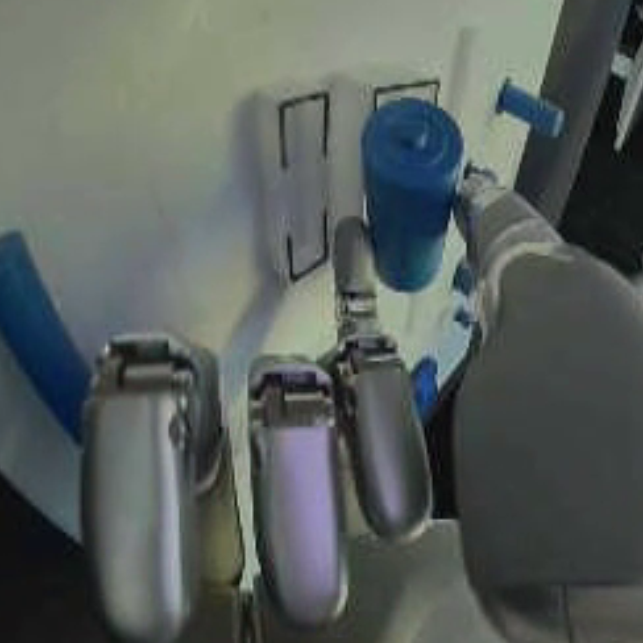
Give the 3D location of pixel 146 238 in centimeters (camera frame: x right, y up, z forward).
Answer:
(-5.3, 1.9, 10.2)

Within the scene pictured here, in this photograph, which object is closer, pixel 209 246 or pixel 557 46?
pixel 209 246

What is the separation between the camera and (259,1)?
0.292ft

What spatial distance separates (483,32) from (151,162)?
6.88 inches

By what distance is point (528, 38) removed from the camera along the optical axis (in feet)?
0.624

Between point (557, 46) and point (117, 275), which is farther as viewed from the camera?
point (557, 46)

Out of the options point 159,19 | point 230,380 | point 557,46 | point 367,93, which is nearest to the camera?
point 159,19

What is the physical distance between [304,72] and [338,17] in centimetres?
2.0

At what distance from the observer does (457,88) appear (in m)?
0.164

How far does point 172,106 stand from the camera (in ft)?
0.294

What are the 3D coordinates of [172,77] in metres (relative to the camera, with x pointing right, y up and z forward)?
(-0.043, 0.050, 0.086)

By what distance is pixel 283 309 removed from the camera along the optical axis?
0.158 metres

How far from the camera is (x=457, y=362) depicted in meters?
0.437

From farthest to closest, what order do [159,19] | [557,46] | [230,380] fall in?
[557,46], [230,380], [159,19]

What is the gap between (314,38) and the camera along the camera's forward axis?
4.16 inches

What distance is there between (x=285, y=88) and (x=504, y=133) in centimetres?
19.8

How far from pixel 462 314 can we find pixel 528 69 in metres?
0.184

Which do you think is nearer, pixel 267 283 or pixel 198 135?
pixel 198 135

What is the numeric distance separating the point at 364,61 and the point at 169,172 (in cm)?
7.9

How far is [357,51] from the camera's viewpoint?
0.118m

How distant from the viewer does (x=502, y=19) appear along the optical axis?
16.1 centimetres

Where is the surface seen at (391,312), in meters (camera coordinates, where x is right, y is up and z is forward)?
(0.046, 0.005, 0.233)

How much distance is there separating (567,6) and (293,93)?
29.7cm
